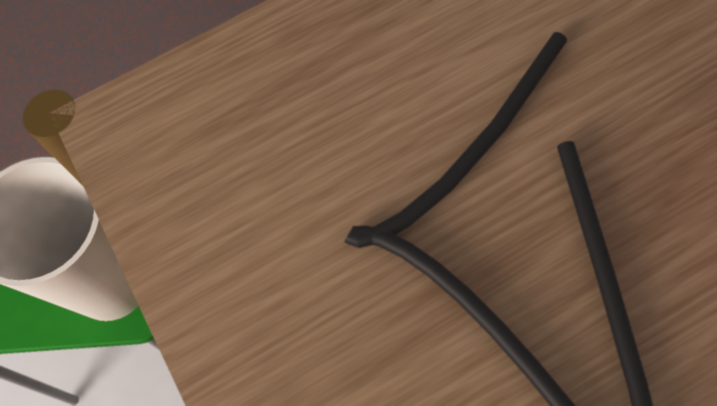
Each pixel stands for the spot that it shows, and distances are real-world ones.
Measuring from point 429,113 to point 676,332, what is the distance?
10.5cm

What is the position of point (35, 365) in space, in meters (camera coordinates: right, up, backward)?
(-0.301, -0.152, -0.725)

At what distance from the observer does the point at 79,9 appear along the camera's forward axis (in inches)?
75.06

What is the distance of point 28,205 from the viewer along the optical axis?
0.437 meters

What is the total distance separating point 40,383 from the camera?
63.9 centimetres

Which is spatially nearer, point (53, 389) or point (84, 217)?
point (84, 217)

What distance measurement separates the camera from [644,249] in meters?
0.242

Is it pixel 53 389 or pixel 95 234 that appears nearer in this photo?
pixel 95 234

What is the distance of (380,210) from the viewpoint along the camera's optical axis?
255 millimetres

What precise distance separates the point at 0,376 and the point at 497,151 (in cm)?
47.6

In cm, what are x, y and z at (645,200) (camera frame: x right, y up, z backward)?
(9.1, 0.1, -24.8)

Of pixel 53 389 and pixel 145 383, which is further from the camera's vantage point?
pixel 145 383

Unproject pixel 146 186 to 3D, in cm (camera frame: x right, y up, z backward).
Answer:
(-7.2, 0.6, -26.6)

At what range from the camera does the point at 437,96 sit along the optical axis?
0.270 meters

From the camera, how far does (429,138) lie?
26.4cm

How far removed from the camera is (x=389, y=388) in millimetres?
232

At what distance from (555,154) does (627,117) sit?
0.092 feet

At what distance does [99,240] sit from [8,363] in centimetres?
40.2

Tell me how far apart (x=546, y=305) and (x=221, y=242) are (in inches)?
4.15

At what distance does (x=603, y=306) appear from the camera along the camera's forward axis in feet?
0.774

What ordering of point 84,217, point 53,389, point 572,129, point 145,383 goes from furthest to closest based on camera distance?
point 145,383 > point 53,389 > point 84,217 > point 572,129

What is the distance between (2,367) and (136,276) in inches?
15.66

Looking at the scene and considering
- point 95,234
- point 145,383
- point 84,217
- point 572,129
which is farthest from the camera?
point 145,383
